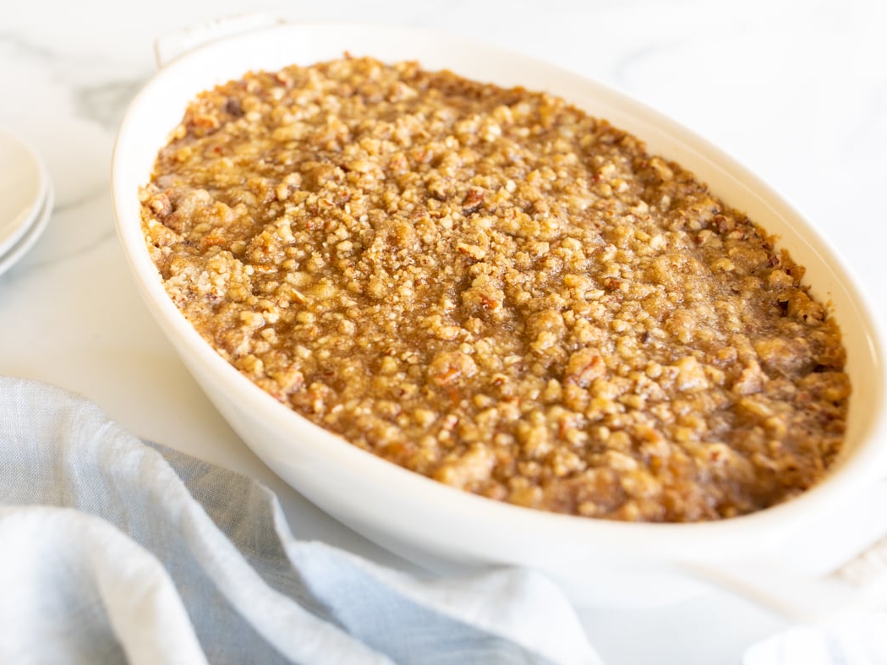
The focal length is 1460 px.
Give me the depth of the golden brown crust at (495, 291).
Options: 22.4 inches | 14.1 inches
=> 22.4 inches
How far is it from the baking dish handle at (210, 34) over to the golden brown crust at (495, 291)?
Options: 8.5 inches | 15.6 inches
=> 8.5 inches
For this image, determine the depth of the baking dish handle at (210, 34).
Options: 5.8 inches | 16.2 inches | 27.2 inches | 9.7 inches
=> 27.2 inches
